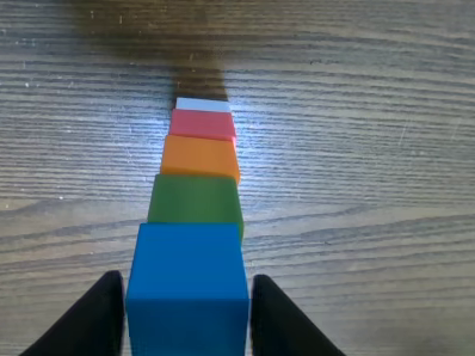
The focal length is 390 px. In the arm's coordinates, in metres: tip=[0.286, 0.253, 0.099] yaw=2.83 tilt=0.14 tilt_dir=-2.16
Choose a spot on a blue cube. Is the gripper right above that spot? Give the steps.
Blue cube: at (186, 268)
Going straight down, the gripper lands at: (188, 289)
Gap right in the picture ≈ 0.000 m
Gap up in the picture ≈ 0.013 m
Picture right, in the arm's axes = (cos(yaw), sin(yaw)) = (cos(2.83), sin(2.83)) = (-0.952, 0.307)
Picture up, in the arm's axes = (-sin(yaw), cos(yaw)) = (-0.307, -0.952)
Move = gap right × picture right + gap up × picture up = 0.000 × (-0.952, 0.307) + 0.013 × (-0.307, -0.952) = (-0.004, -0.012) m
New position = tip + move = (0.286, 0.253) + (-0.004, -0.012) = (0.282, 0.241) m
Length of the move = √((-0.004)² + (-0.012)²) = 0.013 m
Lined up (within 0.02 m)? 0.013 < 0.02, so yes
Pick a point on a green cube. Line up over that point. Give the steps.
Green cube: at (196, 203)
Going straight down, the gripper lands at: (188, 289)
Gap right in the picture ≈ 0.002 m
Gap up in the picture ≈ 0.009 m
Picture right, in the arm's axes = (cos(yaw), sin(yaw)) = (cos(2.83), sin(2.83)) = (-0.952, 0.307)
Picture up, in the arm's axes = (-sin(yaw), cos(yaw)) = (-0.307, -0.952)
Move = gap right × picture right + gap up × picture up = 0.002 × (-0.952, 0.307) + 0.009 × (-0.307, -0.952) = (-0.005, -0.008) m
New position = tip + move = (0.286, 0.253) + (-0.005, -0.008) = (0.281, 0.245) m
Length of the move = √((-0.005)² + (-0.008)²) = 0.009 m
Lined up already (within 0.02 m)? 0.009 < 0.02, so yes
